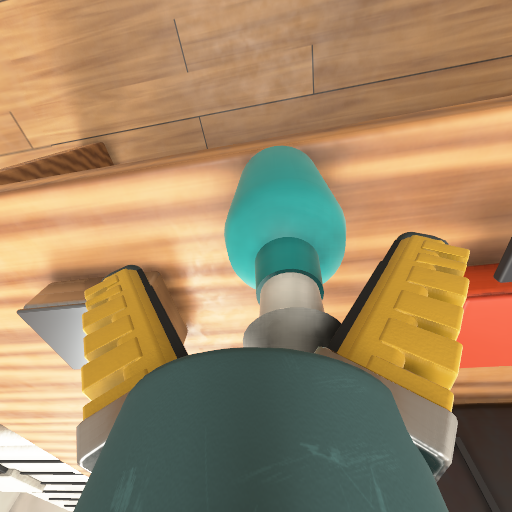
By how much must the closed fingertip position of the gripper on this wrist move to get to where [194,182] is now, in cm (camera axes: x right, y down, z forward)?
(-6.6, -8.4, 12.7)

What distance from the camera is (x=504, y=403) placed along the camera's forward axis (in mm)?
437

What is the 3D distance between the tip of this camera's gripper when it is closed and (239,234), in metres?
0.032

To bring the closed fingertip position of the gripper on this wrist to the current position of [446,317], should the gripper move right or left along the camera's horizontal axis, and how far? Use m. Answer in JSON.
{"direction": "right", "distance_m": 0.045}

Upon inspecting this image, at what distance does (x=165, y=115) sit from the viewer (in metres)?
0.884

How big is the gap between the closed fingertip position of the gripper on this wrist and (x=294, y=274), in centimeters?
1.7

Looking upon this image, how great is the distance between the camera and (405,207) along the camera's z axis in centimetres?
25.0

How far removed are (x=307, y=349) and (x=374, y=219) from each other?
221mm

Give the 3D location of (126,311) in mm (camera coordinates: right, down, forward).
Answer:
(-46, 20, 87)

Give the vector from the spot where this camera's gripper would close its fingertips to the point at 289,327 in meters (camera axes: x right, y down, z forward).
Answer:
(0.007, 0.014, -0.035)

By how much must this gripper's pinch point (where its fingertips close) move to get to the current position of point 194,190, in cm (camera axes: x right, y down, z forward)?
(-6.7, -7.7, 13.2)

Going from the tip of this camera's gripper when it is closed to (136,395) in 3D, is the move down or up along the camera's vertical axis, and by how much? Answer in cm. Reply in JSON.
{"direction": "down", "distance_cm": 1.7}

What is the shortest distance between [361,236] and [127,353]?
0.257 meters

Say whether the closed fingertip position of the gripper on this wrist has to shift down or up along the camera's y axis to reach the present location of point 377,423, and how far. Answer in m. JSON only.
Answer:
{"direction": "down", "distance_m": 0.017}

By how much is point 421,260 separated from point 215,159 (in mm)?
202

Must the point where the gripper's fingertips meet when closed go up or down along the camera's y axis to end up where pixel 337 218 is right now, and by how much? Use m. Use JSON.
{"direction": "up", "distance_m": 0.030}

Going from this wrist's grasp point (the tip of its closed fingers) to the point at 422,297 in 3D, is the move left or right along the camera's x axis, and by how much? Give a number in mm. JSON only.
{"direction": "right", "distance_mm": 43}

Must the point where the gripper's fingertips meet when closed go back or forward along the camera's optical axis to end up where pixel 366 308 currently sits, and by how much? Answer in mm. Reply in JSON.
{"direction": "back", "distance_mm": 46}

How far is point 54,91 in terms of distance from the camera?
2.818 feet

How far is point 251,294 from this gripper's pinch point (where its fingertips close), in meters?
0.213
